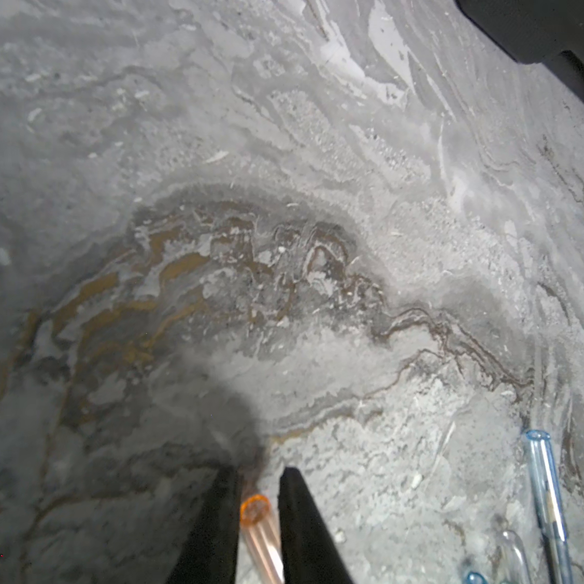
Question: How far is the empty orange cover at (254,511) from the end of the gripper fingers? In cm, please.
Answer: Something like 0.9 centimeters.

